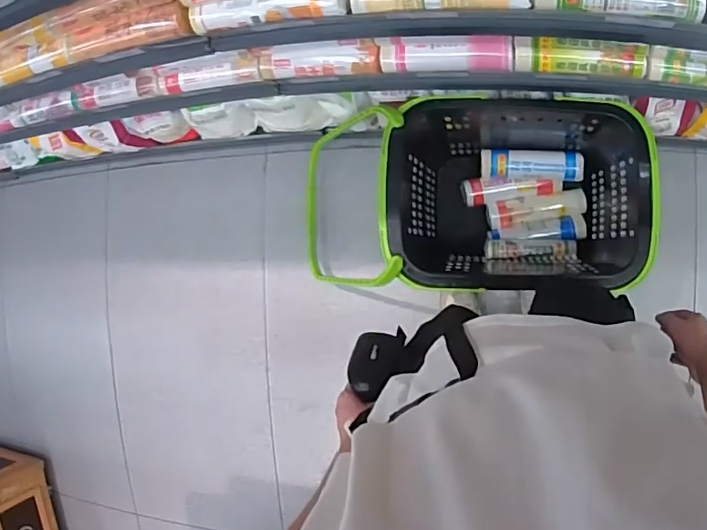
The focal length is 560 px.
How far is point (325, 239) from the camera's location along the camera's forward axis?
1.581 meters

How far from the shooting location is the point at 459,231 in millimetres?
1408

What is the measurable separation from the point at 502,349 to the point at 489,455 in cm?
21.4

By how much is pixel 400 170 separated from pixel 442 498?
844 mm

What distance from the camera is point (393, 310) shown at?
1641 millimetres

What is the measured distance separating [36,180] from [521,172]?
169.1 centimetres

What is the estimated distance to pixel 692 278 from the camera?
1.310 m

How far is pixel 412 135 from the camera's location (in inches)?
42.35

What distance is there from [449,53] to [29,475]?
79.11 inches

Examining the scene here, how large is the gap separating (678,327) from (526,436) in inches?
15.16

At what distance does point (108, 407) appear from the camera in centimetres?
182.5

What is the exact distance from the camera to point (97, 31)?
0.825m

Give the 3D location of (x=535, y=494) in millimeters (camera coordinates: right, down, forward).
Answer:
(98, 129, 281)

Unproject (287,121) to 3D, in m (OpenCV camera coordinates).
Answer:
(-0.173, -0.361, 1.382)

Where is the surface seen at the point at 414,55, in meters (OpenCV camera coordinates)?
(0.104, -0.397, 1.003)

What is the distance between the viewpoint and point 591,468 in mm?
265

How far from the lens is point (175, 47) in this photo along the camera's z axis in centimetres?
87.8
